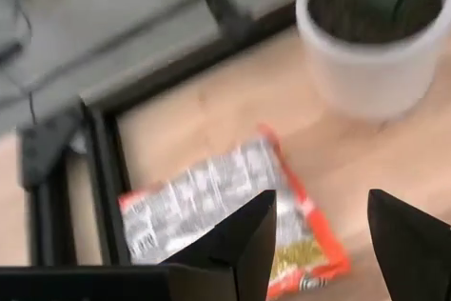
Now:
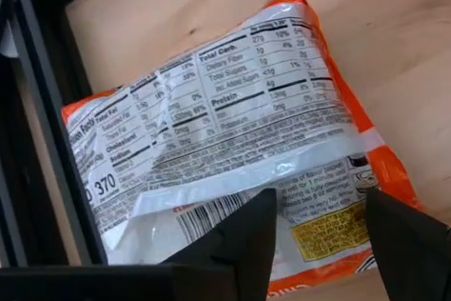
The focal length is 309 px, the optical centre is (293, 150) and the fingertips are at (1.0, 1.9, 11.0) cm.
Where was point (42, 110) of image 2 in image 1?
[97, 193]
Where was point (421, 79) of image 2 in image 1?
[341, 176]
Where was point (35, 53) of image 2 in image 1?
[99, 154]
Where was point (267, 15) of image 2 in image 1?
[251, 140]
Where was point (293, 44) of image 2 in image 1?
[265, 155]
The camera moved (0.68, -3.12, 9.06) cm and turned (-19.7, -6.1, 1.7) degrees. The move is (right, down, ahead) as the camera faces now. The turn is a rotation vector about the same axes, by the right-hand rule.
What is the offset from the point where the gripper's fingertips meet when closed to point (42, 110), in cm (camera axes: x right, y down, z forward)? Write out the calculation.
Same point in image 1: (97, 193)
Lens distortion: small
Without the rotation = (97, 193) rotated by (19.7, 6.1, -1.7) degrees = (139, 91)
Disparity in x = 139 - 42 = 97 px
Pixels from centre = 139 - 293 = -154 px
Depth = (focal length × move right - pixels from centre × move ahead) / disparity = (309 × 0.68 - (-154) × 9.06) / 97 = (210.12 - (-1395.24)) / 97 = 1605.36 / 97 = 16.6 cm
Right of the camera ≈ -13.7 cm
Down from the camera ≈ -2.1 cm
From the fingertips = (right, down, depth) - fingertips = (-13.7, -2.1, 16.6) - (1.0, 1.9, 11.0) = (-14.7, -4.0, 5.6) cm
Would closing now pinch that exact spot? no
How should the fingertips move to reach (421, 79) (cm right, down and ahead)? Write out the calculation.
Same point in image 1: (341, 176)
Lens distortion: small
Without the rotation = (341, 176) rotated by (19.7, 6.1, -1.7) degrees = (377, 65)
Disparity in x = 377 - 421 = -44 px
Pixels from centre = 377 - 293 = 84 px
Depth = (focal length × move right - pixels from centre × move ahead) / disparity = (309 × 0.68 - 84 × 9.06) / (-44) = (210.12 - 761.04) / (-44) = -550.92 / (-44) = 12.5 cm
Right of the camera = (x - centre x) × depth / focal length = (421 - 293) × 12.5 / 309 = 5.2 cm
Down from the camera = (y - centre y) × depth / focal length = (79 - 150) × 12.5 / 309 = -2.9 cm
From the fingertips = (right, down, depth) - fingertips = (5.2, -2.9, 12.5) - (1.0, 1.9, 11.0) = (4.2, -4.8, 1.5) cm
Would closing now pinch that exact spot? no
